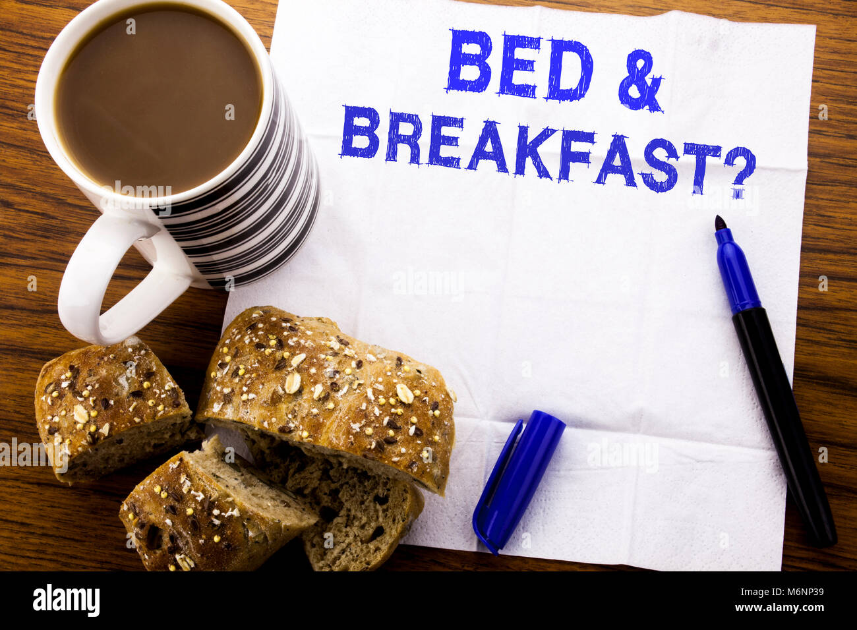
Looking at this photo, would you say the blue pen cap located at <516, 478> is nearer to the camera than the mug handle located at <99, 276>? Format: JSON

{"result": false}

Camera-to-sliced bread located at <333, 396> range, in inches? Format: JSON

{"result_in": 11.6}

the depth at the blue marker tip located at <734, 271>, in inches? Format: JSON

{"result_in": 12.9}

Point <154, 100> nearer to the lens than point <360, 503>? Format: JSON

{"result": true}

